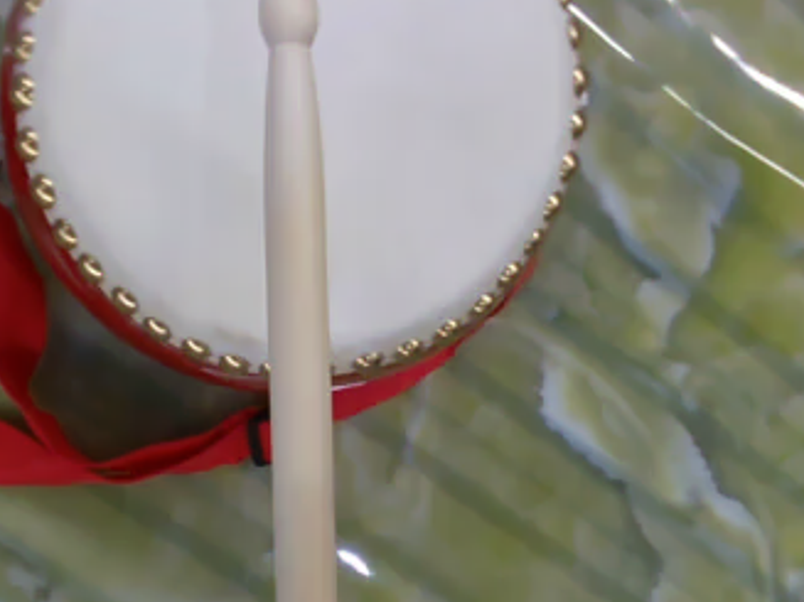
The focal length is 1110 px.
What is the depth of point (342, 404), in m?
0.43
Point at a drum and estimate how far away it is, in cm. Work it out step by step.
Position in the image: (451, 77)
Edge pixels: (8, 170), (576, 170)
Size in pixels = 576 - 8 = 568 px
Real size ≈ 16.6 cm
Depth = focal length × real size / size in pixels = 1110 × 16.6 / 568 = 32.4 cm
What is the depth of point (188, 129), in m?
0.31
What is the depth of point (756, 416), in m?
0.47
